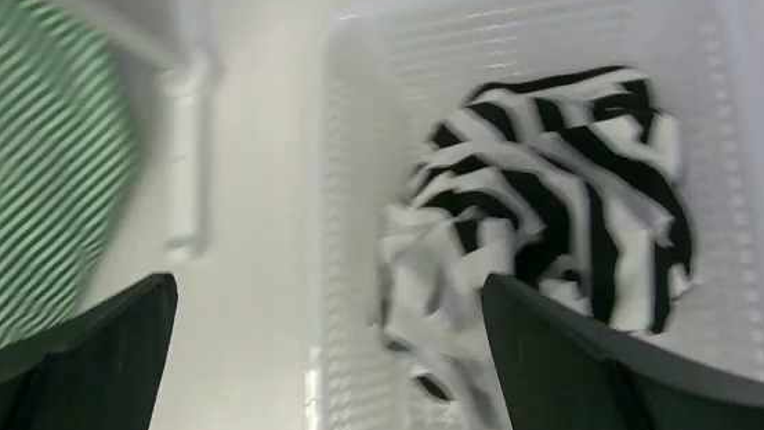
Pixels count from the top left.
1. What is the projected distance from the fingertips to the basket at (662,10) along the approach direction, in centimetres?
23.1 cm or so.
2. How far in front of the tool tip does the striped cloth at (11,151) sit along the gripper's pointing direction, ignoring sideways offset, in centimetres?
That'd be 25.4 cm.
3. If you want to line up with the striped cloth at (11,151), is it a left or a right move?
Left for the striped cloth at (11,151).
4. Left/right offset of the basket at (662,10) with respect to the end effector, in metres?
0.208 m right to line up with the basket at (662,10).
